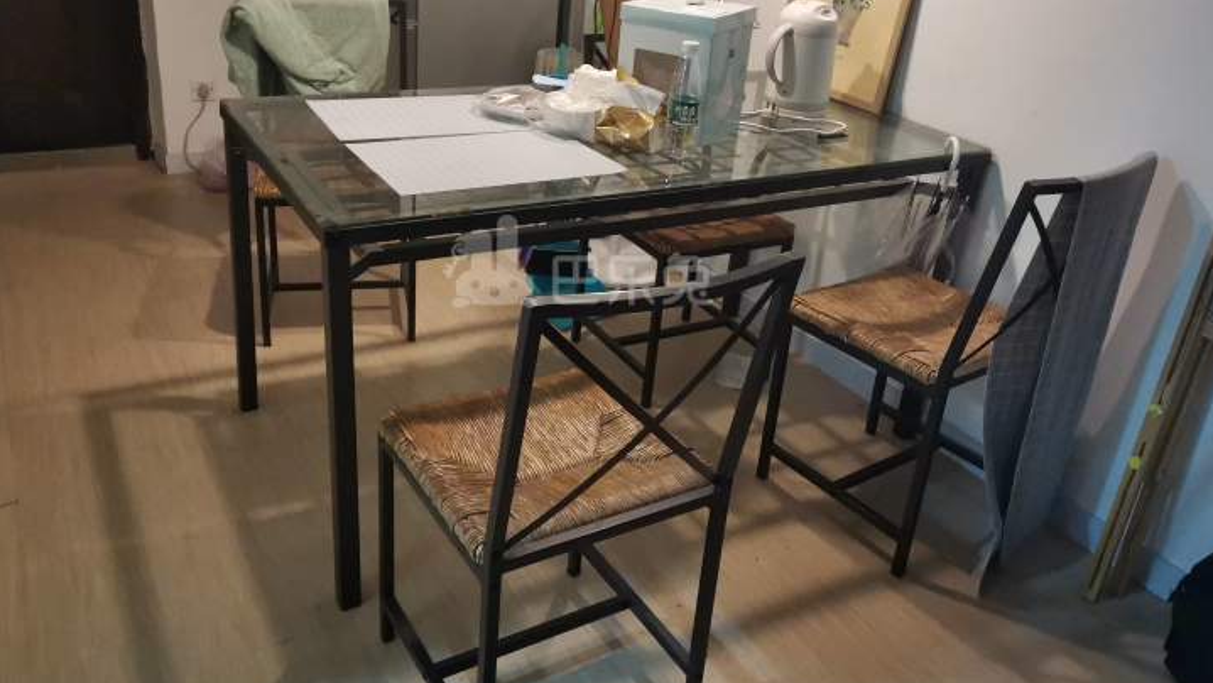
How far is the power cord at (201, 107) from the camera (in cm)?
376.4
